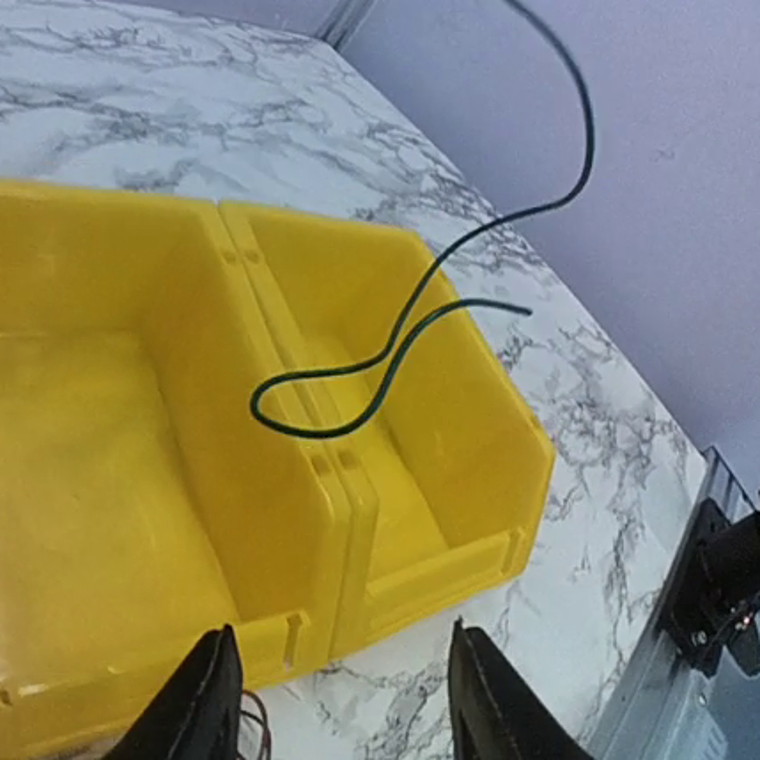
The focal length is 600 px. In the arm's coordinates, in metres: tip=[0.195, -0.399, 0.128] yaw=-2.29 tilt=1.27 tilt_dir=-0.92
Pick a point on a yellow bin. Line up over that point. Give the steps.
Yellow bin: at (447, 475)
Spot straight below the gripper: (156, 725)
Gap right in the picture ~ 0.121 m
Gap up in the picture ~ 0.130 m
Picture right, in the arm's axes = (cos(yaw), sin(yaw)) = (cos(-2.29), sin(-2.29)) = (-0.659, -0.752)
Picture up, in the arm's axes = (-sin(yaw), cos(yaw)) = (0.752, -0.659)
Move = gap right * picture right + gap up * picture up = 0.121 * (-0.659, -0.752) + 0.130 * (0.752, -0.659) = (0.018, -0.177) m
Target = tip + move = (0.195, -0.399) + (0.018, -0.177) = (0.213, -0.576) m
Distance to move = sqrt(0.018**2 + (-0.177)**2) = 0.178 m
Lined up already (within 0.02 m)? 0.178 >= 0.02, so no
